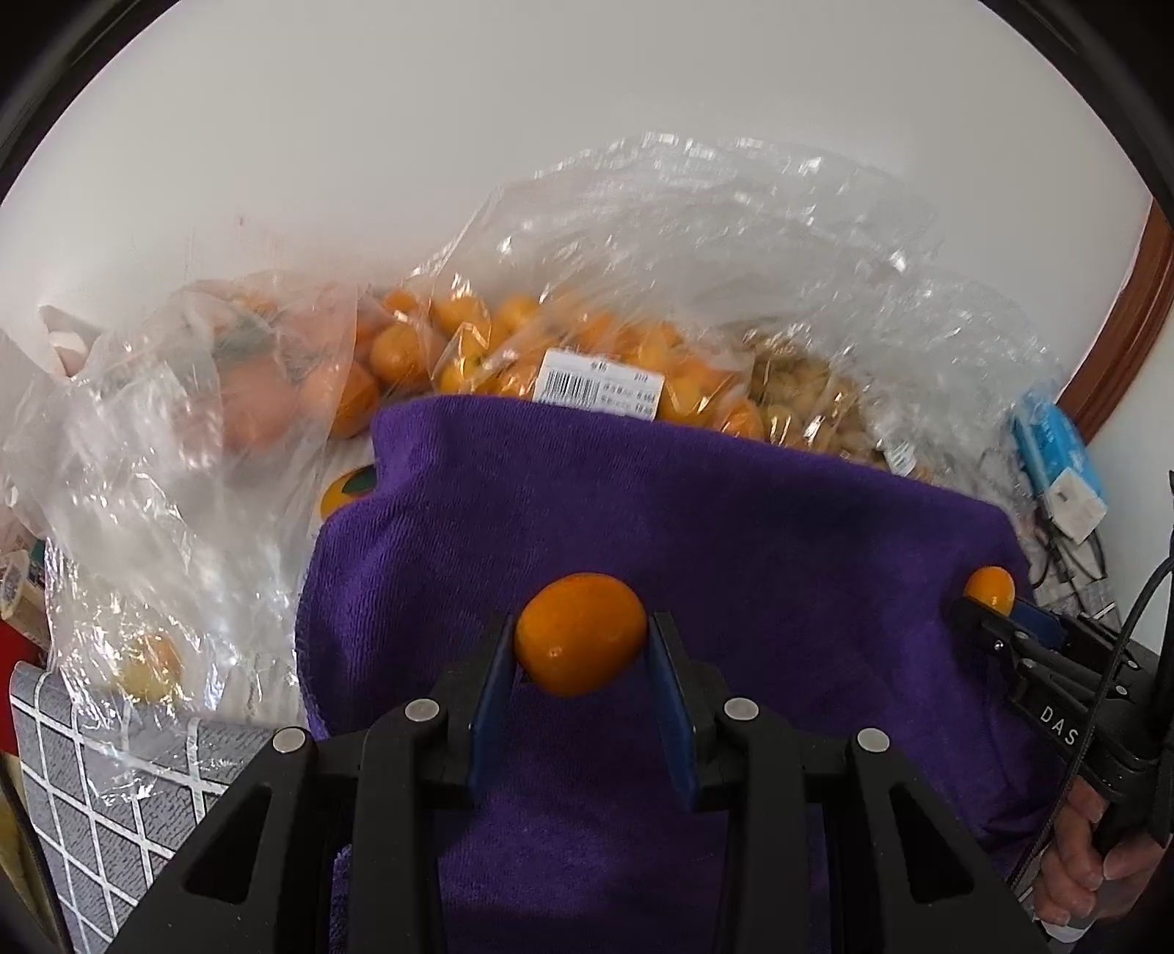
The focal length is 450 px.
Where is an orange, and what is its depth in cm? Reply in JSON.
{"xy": [585, 627], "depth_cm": 10.2}
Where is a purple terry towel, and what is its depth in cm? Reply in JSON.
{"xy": [808, 574], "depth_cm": 18.3}
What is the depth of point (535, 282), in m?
0.20
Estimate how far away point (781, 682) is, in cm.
15.3
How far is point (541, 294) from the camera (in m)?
0.20
